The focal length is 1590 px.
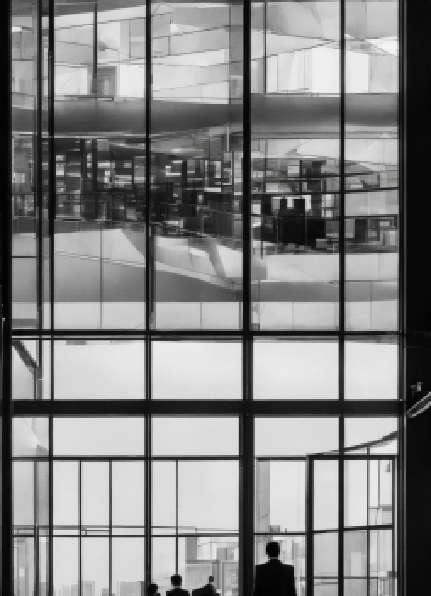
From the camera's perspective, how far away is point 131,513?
27.0 m

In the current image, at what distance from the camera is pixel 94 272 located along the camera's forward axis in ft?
77.7

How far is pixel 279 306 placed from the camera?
2346cm

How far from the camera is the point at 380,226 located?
23.5m

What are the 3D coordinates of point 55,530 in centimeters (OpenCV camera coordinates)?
(-276, 399, 2716)

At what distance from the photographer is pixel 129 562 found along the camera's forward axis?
1078 inches

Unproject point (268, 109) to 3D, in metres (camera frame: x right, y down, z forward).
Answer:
(0.79, -2.78, 23.78)

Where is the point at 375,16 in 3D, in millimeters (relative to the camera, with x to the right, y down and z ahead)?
(2333, -4086, 23475)

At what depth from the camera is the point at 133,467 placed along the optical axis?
2650 centimetres

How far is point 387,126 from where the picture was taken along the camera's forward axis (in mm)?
23589

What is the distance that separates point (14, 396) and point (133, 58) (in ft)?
17.5

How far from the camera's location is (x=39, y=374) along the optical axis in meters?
24.0

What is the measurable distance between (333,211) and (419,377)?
17.2 feet

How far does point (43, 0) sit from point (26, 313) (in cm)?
465

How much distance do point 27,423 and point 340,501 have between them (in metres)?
4.93

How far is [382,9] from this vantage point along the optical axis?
23.5 m

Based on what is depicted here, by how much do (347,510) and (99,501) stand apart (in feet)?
15.5

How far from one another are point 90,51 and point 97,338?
4278 millimetres
